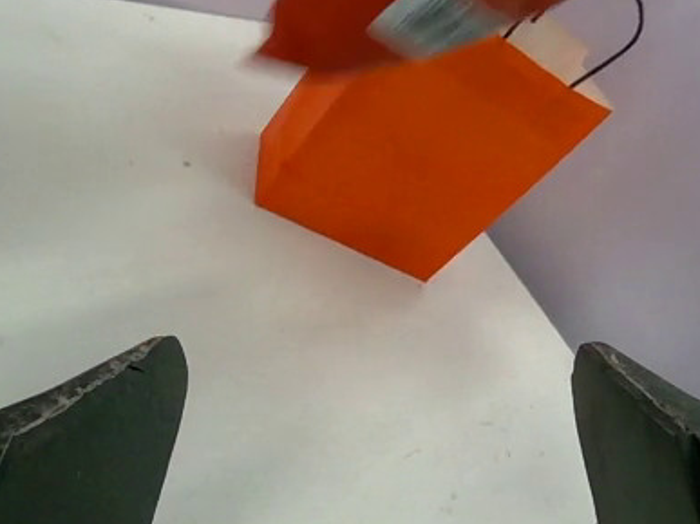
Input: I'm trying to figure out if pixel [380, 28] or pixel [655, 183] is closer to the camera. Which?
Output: Pixel [380, 28].
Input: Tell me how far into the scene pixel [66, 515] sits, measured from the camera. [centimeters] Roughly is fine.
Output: The depth is 10 cm.
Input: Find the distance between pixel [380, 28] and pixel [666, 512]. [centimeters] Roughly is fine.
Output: Close to 23 cm.
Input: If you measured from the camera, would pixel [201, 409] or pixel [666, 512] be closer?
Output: The closer one is pixel [666, 512].
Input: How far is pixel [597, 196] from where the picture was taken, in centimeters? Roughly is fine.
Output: 87 cm, roughly.
